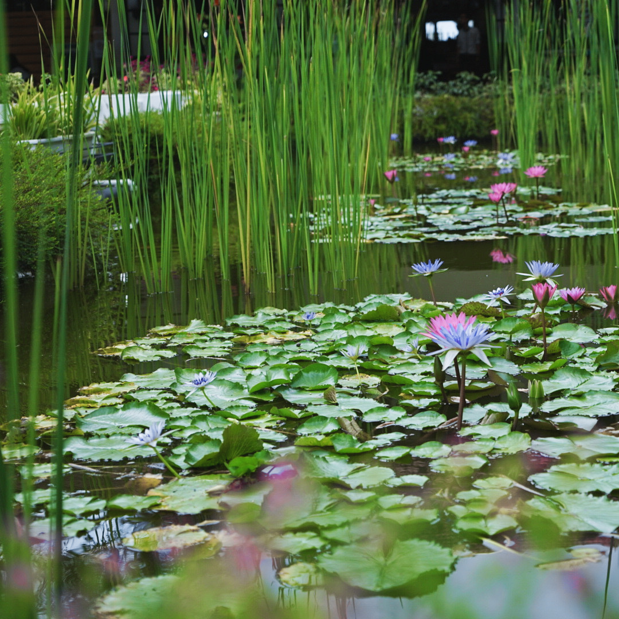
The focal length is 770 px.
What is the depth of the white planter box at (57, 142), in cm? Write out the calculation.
Edges: (19, 141), (96, 141)
Real size: about 30.8 cm
Size in pixels = 96 - 19 = 77 px
Distance from the camera = focal length * real size / size in pixels = 770 * 30.8 / 77 = 308.0 cm
